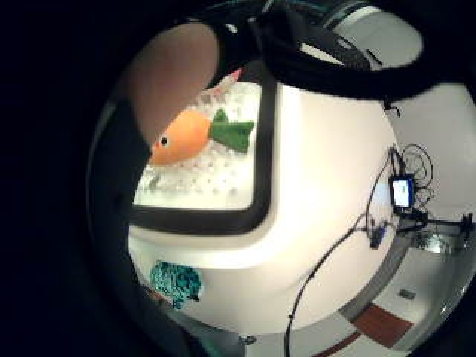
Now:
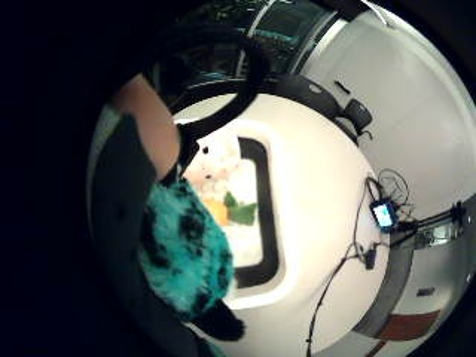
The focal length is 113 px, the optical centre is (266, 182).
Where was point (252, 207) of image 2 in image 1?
[247, 127]
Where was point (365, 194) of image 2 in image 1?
[387, 163]
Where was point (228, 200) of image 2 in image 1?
[219, 123]
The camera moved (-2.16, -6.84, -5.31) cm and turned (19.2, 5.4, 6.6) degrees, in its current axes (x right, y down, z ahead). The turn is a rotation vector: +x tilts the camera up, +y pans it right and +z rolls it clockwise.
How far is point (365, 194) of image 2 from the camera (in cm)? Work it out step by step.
Same point in image 1: (387, 163)
Lens distortion: too large to triangulate
Estimated depth ≈ 36.5 cm
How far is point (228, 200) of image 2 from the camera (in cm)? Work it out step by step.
Same point in image 1: (219, 123)
Lens distortion: too large to triangulate
Estimated depth ≈ 23.4 cm
